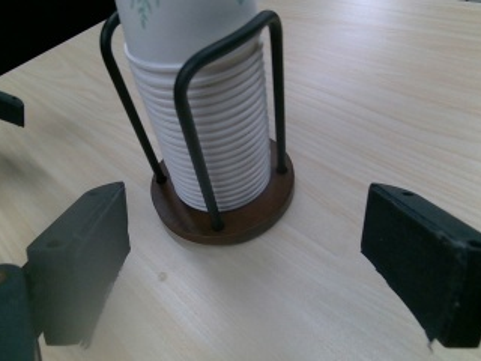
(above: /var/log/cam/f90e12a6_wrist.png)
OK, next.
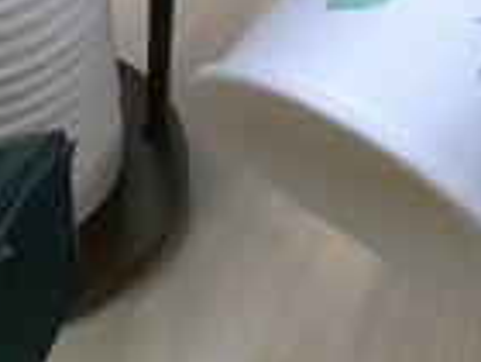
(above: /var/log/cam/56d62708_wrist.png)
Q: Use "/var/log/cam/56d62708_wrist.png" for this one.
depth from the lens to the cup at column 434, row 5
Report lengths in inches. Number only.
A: 4.4
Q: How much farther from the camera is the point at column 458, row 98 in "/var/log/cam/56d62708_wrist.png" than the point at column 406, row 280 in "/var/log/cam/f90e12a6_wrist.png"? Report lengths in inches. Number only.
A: 0.9
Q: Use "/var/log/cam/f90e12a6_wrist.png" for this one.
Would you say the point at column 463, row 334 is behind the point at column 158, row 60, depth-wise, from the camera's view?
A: no
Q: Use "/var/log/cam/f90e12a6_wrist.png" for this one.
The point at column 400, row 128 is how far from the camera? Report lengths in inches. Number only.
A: 10.7
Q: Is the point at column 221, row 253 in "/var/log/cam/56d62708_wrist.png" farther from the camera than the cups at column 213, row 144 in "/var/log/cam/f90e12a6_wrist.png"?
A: yes
